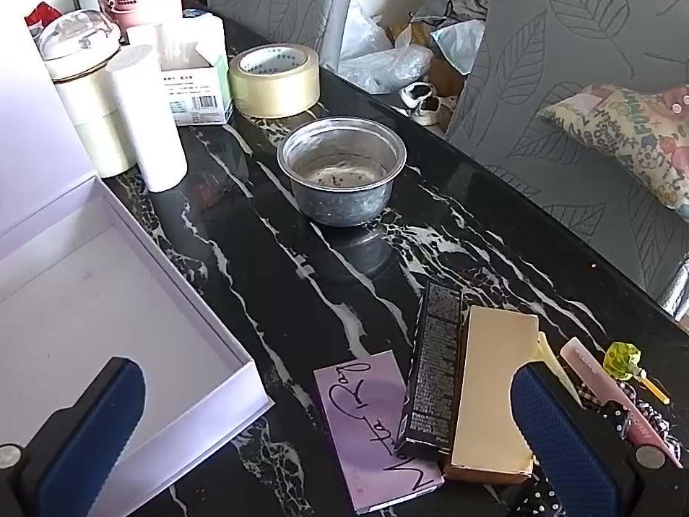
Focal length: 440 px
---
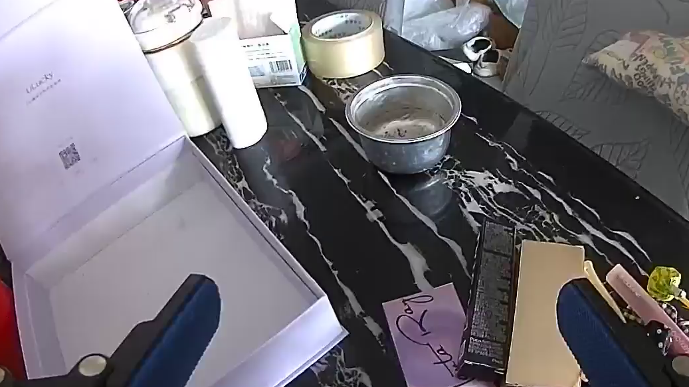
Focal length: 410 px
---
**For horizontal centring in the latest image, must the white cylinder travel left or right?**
Right

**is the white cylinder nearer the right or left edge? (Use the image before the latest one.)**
Left

